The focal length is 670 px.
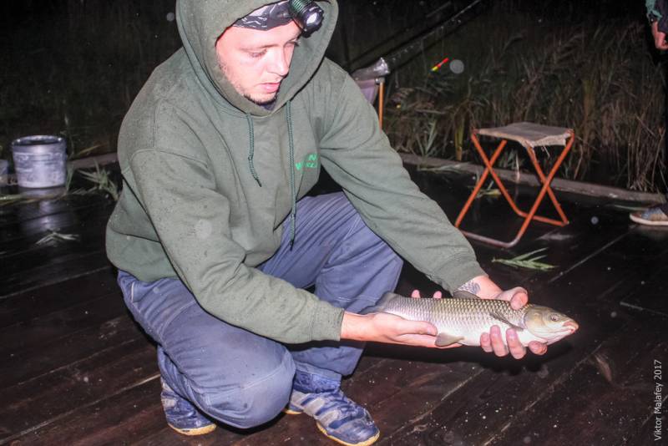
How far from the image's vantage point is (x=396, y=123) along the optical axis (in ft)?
21.7

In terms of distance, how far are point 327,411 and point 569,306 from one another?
1.49 metres

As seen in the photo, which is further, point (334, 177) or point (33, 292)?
point (33, 292)

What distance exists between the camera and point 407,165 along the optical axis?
610 centimetres

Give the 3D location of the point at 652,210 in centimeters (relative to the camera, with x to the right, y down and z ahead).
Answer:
(206, -8, 434)

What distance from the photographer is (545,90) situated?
6.54 metres

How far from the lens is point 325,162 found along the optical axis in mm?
2471

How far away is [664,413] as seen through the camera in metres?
2.41

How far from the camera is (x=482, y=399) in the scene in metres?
2.52

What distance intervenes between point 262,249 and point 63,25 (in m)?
5.70

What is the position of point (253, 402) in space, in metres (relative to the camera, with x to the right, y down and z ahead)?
(-0.24, 0.53, 1.96)

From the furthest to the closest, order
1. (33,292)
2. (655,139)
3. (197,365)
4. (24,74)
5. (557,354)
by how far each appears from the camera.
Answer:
(24,74) → (655,139) → (33,292) → (557,354) → (197,365)

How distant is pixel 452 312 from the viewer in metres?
2.07

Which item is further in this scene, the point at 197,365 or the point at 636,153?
the point at 636,153

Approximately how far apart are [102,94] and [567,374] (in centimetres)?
603

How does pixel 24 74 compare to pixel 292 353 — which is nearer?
pixel 292 353

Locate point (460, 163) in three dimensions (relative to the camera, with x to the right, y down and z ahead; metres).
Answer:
(1.10, -0.52, 5.83)

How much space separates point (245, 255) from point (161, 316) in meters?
0.33

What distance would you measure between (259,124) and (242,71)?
22cm

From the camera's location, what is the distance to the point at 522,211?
472 cm

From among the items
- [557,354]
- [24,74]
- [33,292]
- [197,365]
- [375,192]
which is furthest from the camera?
[24,74]

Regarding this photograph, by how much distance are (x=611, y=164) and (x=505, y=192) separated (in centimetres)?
203

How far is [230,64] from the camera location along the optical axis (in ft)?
6.23
